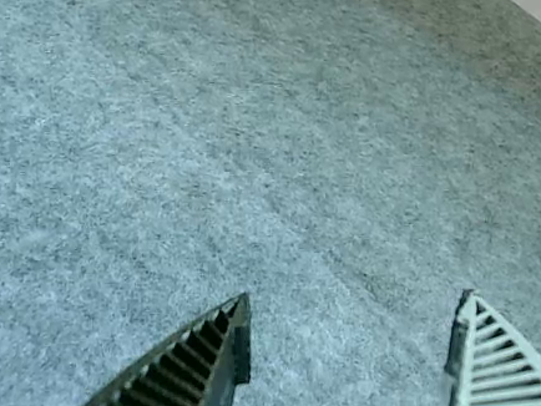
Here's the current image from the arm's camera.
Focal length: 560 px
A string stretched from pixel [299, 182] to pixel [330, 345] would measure 8.3 cm.
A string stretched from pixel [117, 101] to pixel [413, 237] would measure 15.2 cm.
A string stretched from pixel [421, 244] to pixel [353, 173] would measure 4.9 cm.
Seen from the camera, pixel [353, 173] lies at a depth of 27.5 cm.
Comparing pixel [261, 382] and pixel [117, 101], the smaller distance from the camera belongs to pixel [261, 382].
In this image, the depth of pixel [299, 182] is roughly 26.3 cm.
